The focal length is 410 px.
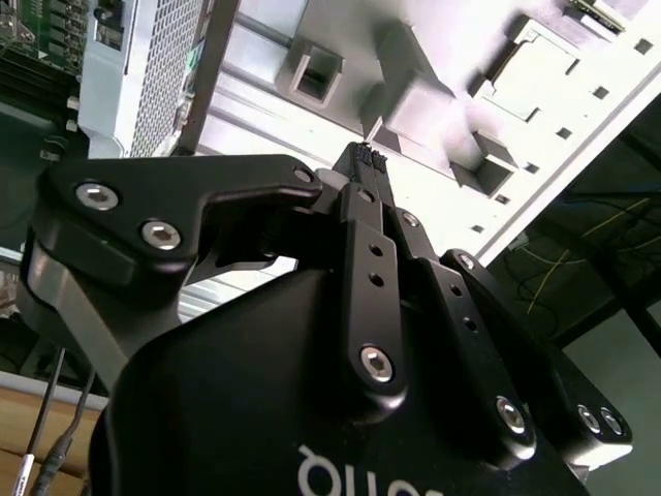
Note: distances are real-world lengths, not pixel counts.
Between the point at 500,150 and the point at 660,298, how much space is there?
45.95 inches

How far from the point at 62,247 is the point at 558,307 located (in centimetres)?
192.5

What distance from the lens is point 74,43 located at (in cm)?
30.0

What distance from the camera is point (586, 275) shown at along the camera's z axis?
1573mm

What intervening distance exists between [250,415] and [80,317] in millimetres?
39

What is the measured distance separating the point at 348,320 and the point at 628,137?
1435 mm

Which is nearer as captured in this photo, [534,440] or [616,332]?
[534,440]

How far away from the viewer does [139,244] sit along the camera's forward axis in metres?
0.071

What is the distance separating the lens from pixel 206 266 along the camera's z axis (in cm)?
10.2

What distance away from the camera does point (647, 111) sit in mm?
1141

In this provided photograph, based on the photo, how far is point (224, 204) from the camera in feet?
0.313

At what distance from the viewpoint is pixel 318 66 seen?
31.1cm

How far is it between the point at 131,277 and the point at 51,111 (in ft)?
1.136

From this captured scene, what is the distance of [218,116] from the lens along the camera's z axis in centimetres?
35.5

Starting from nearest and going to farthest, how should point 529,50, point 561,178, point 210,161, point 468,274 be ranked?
point 210,161, point 468,274, point 529,50, point 561,178

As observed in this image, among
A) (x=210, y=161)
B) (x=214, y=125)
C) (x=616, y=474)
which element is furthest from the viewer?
(x=616, y=474)

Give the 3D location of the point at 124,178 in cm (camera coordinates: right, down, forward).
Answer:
(-4.1, -1.4, 8.2)

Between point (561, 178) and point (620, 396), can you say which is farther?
point (620, 396)

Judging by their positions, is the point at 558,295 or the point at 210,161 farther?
the point at 558,295

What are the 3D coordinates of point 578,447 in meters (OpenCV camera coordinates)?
(0.055, 0.045, 0.089)

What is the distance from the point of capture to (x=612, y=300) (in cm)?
164.2

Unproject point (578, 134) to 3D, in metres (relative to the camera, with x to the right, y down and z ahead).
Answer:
(0.223, -0.099, 0.361)

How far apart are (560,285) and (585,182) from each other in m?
0.490
